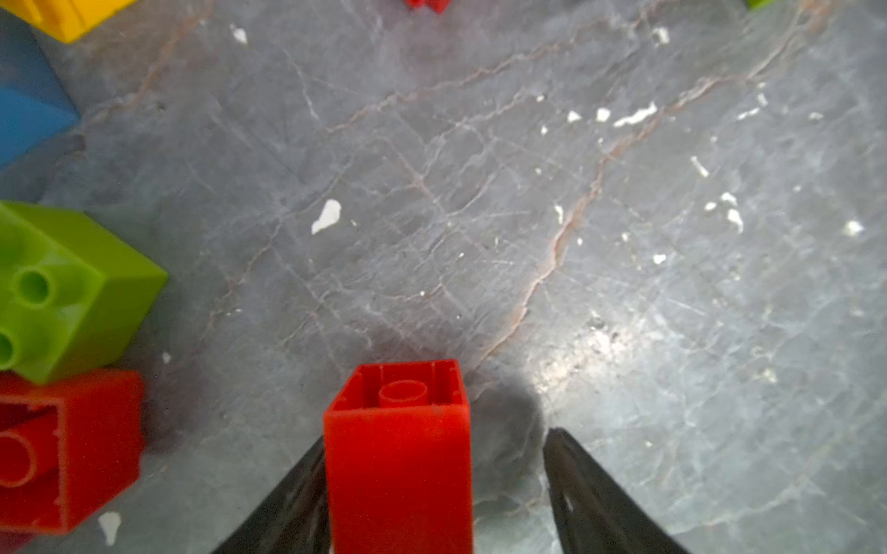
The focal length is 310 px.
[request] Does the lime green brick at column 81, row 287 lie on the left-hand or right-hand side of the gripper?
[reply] The lime green brick at column 81, row 287? left.
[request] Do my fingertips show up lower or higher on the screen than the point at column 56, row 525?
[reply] In the 2D image, the fingertips appear higher than the point at column 56, row 525.
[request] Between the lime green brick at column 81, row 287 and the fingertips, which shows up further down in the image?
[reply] In the image, the fingertips appear further down.
